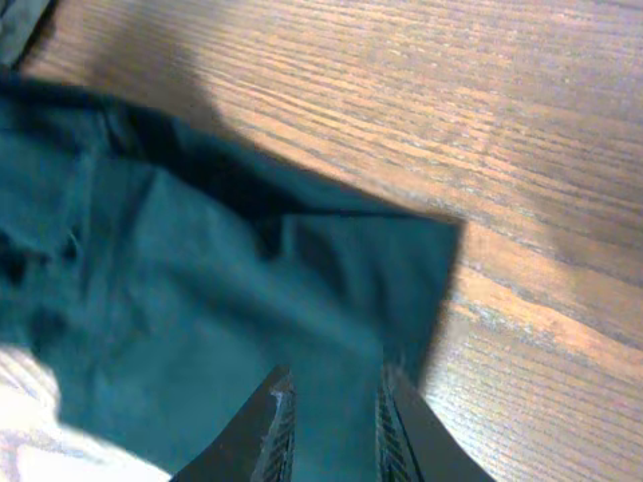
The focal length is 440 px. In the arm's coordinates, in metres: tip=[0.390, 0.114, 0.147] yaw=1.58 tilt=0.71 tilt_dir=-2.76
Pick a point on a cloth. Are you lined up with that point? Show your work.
Cloth: at (133, 249)
Going straight down, the gripper lands at: (422, 363)
Gap right in the image ≈ -0.192 m
Gap up in the image ≈ 0.071 m
Image right, in the arm's axes = (cos(yaw), sin(yaw)) = (cos(1.58), sin(1.58)) = (-0.009, 1.000)
Image up, in the arm's axes = (-sin(yaw), cos(yaw)) = (-1.000, -0.009)
Move = gap right · image right + gap up · image up = -0.192 · (-0.009, 1.000) + 0.071 · (-1.000, -0.009) = (-0.069, -0.193) m
Goal = tip + move = (0.390, 0.114) + (-0.069, -0.193) = (0.321, -0.079) m
Length of the move = √((-0.069)² + (-0.193)²) = 0.205 m
Lined up (within 0.02 m)? 0.205 ≥ 0.02, so no
